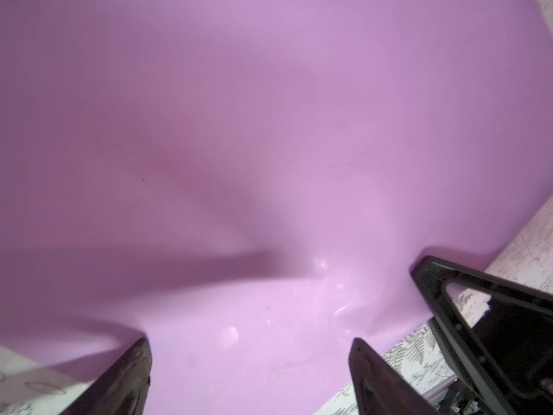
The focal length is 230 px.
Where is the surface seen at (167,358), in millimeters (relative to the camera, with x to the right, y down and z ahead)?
(-48, 61, 94)

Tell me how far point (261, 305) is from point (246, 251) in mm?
31

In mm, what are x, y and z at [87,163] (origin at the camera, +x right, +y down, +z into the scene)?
(-52, -11, 59)

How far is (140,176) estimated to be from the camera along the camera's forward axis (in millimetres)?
66

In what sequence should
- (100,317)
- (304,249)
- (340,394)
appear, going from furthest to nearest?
(340,394)
(304,249)
(100,317)

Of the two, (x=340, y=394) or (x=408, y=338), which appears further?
(x=408, y=338)

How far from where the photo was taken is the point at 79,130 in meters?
0.06

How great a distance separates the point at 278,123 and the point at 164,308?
76 millimetres

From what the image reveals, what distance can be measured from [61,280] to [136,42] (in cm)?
6.9

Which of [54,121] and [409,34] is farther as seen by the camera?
[409,34]

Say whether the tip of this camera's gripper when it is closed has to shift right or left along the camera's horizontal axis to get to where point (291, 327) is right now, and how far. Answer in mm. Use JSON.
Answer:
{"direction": "right", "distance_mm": 19}

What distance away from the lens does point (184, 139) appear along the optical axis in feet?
0.22

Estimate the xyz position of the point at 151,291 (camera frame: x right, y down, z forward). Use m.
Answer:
(-0.047, 0.029, 0.081)

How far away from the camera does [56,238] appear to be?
0.201 ft

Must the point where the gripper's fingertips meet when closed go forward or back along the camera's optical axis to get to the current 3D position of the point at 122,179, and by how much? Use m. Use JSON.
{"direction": "back", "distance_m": 0.027}

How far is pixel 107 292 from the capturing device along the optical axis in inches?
2.88

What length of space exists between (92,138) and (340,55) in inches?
2.84

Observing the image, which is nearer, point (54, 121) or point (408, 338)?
point (54, 121)

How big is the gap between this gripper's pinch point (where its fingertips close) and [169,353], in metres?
0.04

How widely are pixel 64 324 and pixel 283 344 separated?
0.10 m

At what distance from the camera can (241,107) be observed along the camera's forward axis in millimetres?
66

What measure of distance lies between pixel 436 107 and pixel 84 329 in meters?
0.15

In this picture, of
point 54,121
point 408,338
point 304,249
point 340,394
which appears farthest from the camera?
point 408,338

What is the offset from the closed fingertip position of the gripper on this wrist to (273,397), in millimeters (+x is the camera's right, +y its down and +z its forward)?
(9, 57, 52)

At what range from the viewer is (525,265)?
32.9 cm

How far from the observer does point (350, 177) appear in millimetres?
92

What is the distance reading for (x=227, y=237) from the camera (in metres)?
0.09
